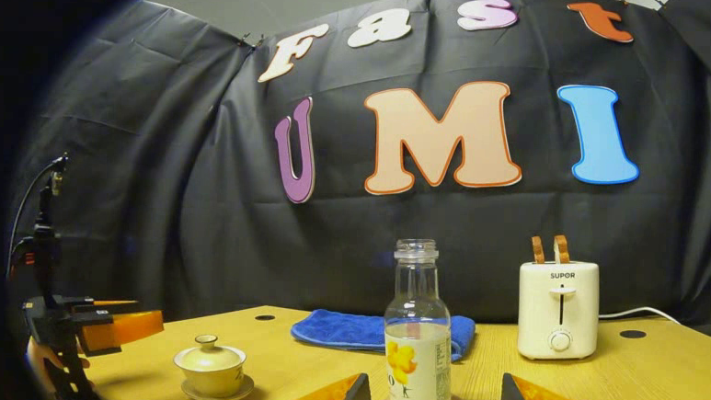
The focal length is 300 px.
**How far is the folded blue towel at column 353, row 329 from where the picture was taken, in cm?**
Depth: 48.7cm.

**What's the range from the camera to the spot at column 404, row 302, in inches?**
Roughly 9.0in.

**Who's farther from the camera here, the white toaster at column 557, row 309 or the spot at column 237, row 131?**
I'd go with the spot at column 237, row 131.

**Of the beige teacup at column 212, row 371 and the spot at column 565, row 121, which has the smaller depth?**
Looks like the beige teacup at column 212, row 371.

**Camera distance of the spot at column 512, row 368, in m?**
Around 0.301m.

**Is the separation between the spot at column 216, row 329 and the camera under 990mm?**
Yep.

